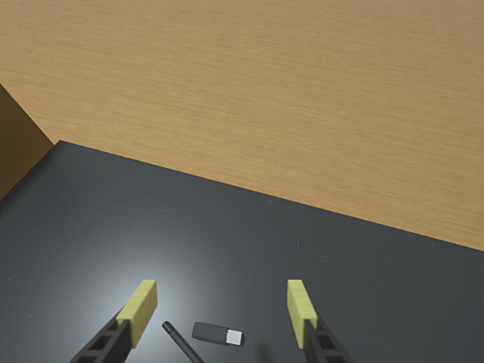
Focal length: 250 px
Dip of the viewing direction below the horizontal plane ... 56°
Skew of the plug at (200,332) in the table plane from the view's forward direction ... 83°
